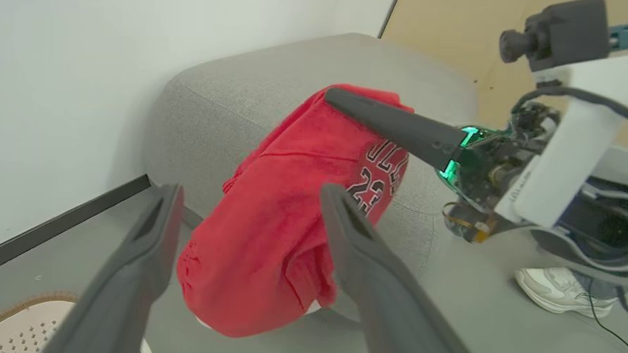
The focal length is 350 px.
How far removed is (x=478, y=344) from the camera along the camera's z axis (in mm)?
829

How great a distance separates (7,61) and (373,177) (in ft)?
1.59

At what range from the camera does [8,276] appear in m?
0.53

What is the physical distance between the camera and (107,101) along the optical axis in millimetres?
562

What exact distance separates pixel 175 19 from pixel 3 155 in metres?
0.37

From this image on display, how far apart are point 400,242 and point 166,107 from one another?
451 millimetres

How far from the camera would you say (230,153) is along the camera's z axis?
56.4 centimetres

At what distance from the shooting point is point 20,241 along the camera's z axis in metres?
0.55

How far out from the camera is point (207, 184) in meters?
0.61

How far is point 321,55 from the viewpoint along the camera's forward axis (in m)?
0.87

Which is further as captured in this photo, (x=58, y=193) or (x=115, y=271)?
(x=58, y=193)

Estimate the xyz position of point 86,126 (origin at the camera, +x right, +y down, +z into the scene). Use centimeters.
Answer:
(-40.0, -8.5, 55.2)

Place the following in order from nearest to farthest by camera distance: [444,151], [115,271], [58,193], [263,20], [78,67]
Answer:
1. [115,271]
2. [444,151]
3. [78,67]
4. [58,193]
5. [263,20]

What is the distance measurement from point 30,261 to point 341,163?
649mm

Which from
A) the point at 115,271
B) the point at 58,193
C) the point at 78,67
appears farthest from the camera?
the point at 58,193

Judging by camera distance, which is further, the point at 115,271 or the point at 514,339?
the point at 514,339

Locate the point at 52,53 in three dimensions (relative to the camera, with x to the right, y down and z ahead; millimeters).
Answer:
(-373, -175, 429)

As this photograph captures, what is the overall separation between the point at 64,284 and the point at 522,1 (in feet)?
6.95

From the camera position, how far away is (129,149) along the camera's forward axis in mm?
685

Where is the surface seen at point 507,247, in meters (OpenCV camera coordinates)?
(0.593, 0.217, 1.188)

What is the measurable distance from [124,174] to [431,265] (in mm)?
617

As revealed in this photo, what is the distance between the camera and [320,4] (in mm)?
1112

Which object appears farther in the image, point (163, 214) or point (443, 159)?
point (443, 159)
